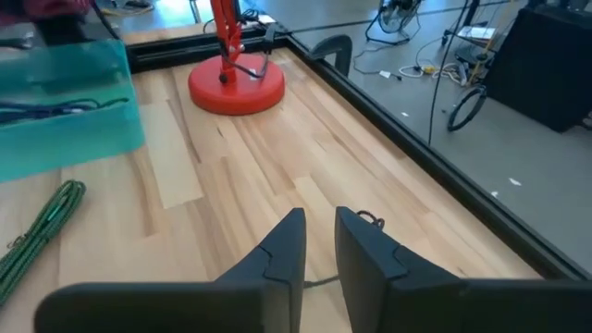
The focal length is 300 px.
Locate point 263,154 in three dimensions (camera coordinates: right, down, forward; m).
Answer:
(-0.038, -0.019, 0.378)

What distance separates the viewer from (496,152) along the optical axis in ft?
5.777

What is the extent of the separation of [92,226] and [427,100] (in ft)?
7.368

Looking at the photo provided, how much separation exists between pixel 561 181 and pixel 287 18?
8.951ft

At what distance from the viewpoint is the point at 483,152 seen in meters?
1.756

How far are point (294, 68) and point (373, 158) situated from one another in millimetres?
251

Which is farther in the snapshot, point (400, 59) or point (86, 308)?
point (400, 59)

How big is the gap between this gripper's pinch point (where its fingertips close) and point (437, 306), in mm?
65

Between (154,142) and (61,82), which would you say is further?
(61,82)

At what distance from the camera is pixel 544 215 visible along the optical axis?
4.737 feet

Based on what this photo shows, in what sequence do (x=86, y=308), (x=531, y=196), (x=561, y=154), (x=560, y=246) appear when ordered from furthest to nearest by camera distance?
1. (x=561, y=154)
2. (x=531, y=196)
3. (x=560, y=246)
4. (x=86, y=308)

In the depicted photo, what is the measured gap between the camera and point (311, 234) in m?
0.299

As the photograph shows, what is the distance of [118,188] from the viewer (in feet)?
1.071

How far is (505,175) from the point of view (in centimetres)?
163.2

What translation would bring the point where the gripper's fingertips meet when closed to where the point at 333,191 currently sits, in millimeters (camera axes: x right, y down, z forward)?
(34, 6, 232)

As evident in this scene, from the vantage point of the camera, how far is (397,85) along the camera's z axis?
227.8 cm

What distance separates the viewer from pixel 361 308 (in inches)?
3.05

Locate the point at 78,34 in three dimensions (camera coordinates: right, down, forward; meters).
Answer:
(-0.321, -0.200, 0.444)

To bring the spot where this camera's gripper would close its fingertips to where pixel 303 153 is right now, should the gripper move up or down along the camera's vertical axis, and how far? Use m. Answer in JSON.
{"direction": "up", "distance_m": 0.039}

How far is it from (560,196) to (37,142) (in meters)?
2.060

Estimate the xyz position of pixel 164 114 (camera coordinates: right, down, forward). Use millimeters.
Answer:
(-185, -78, 427)

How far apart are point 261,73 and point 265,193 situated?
0.220 m

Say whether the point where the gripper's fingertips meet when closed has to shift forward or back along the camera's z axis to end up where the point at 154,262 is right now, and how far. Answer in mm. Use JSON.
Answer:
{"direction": "forward", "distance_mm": 160}

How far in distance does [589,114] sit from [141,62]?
261.0cm

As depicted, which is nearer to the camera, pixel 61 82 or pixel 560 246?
pixel 61 82

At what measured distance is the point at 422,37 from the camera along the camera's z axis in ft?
9.700

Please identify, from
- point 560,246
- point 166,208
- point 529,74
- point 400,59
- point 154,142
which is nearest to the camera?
point 166,208
